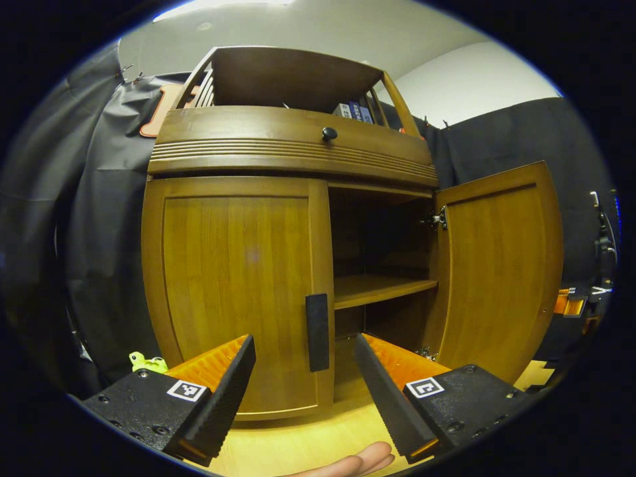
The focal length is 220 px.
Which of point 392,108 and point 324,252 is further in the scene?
point 392,108

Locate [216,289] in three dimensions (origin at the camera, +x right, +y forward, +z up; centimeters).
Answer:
(-12.7, 23.6, -7.2)

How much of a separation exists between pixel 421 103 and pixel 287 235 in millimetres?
1638

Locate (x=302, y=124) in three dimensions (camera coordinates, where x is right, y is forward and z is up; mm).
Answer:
(-22, 299, 210)

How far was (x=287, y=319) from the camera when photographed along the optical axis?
0.265 meters

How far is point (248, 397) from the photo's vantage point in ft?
0.752

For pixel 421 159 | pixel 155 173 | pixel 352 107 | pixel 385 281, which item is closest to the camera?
pixel 155 173

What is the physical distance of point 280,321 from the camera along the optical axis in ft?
0.856

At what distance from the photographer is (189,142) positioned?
0.231m

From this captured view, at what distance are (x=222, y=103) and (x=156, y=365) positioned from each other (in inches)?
36.67

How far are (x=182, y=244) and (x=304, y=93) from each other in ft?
2.352

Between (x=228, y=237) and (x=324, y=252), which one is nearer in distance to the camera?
(x=228, y=237)

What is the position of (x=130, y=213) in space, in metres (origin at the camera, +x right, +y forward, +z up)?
(-0.523, 0.416, 0.084)

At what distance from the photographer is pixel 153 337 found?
433mm

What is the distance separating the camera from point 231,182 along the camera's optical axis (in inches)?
9.97

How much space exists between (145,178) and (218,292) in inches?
20.60

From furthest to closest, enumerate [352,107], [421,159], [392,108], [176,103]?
[392,108]
[352,107]
[421,159]
[176,103]

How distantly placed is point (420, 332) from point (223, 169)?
57.5 centimetres

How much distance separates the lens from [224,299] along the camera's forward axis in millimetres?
239

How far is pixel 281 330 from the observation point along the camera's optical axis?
0.854 ft

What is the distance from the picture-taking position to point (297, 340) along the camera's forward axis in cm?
26.6

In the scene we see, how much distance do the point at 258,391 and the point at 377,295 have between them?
266mm

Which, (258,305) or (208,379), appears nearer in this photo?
(208,379)
